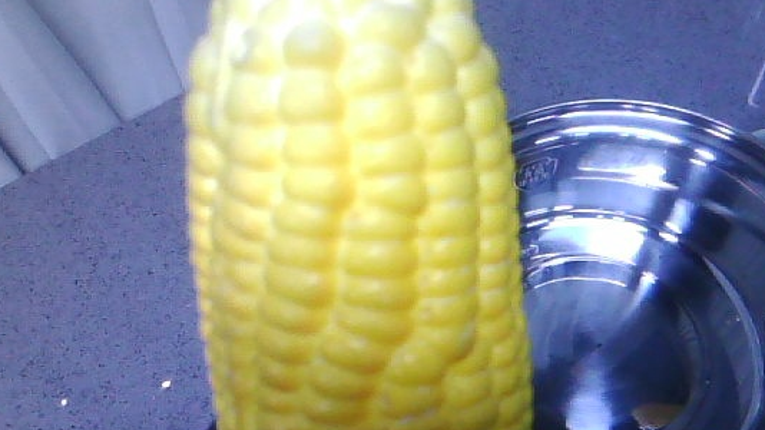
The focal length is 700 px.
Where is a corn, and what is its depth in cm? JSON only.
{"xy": [353, 195], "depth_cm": 7.6}
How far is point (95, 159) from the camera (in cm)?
60.8
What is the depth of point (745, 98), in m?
0.564
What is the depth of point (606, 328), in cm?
45.6
